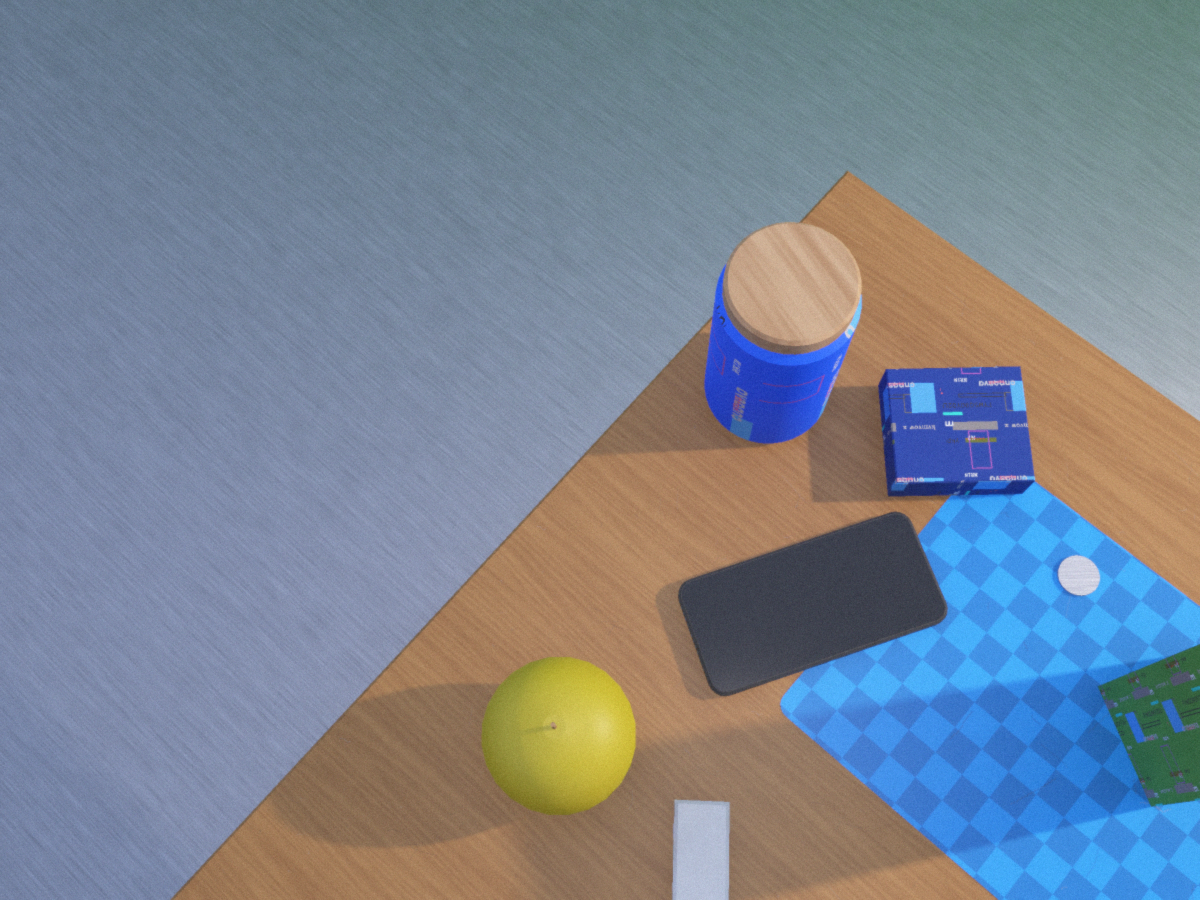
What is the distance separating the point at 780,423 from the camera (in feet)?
2.355

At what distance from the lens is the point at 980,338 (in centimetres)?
77.5

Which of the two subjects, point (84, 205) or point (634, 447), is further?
point (84, 205)

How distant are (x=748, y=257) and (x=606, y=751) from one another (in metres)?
0.262

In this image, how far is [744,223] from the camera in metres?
1.804

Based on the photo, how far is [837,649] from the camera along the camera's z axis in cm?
70.7

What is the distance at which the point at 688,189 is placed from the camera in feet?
5.987

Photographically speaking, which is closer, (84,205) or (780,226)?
(780,226)

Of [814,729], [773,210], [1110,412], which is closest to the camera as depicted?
[814,729]

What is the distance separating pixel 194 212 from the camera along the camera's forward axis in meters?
1.839

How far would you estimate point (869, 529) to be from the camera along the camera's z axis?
729 millimetres

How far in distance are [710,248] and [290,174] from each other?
63.6 cm

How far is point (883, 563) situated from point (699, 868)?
0.201 m

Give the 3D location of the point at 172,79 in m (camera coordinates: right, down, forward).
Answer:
(-0.659, -0.571, 1.916)

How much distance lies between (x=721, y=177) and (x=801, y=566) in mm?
1204

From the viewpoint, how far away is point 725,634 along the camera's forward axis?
2.334 ft

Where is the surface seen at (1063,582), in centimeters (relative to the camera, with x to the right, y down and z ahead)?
(26.9, 7.7, 72.1)

